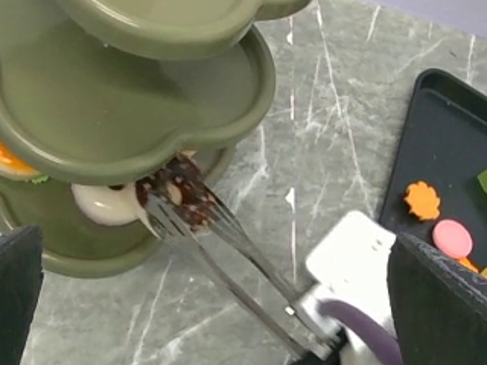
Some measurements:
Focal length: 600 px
The distance from the camera to the olive-green three-tier stand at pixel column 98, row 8 comes out to 28 centimeters.
The lateral shift required before the jaws line up with the olive-green three-tier stand is 6 centimeters left.
